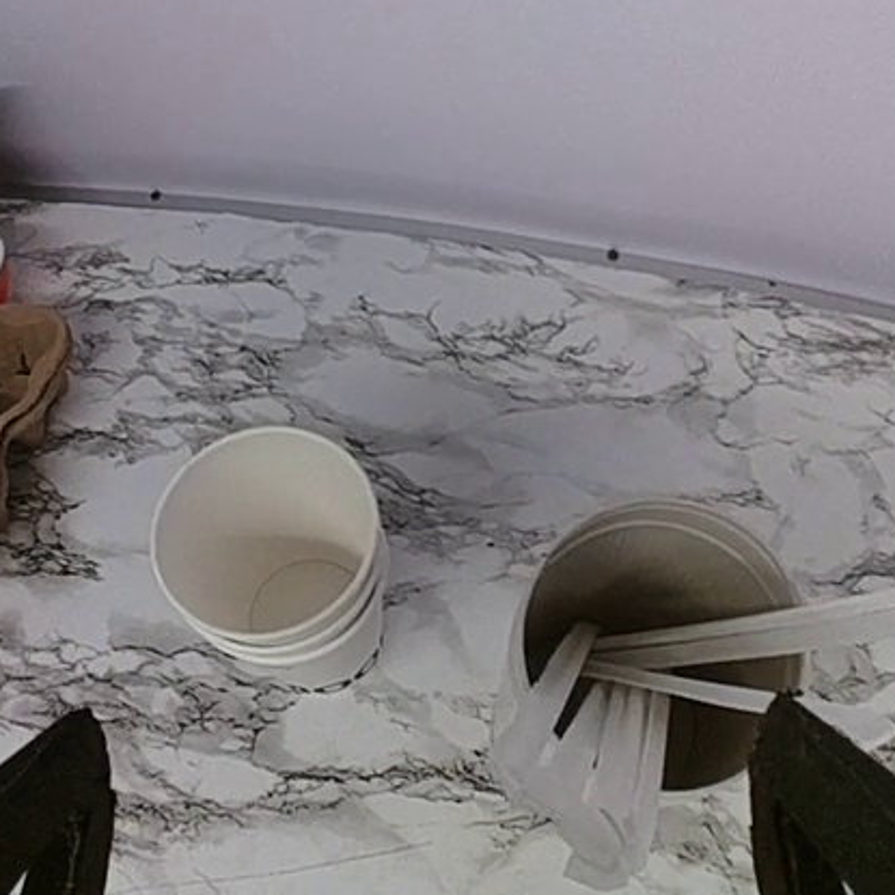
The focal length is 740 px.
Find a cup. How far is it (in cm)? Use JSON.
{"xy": [266, 538], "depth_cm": 33.5}
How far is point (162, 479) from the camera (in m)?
0.45
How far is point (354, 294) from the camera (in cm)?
53.7
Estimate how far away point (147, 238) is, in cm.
58.9
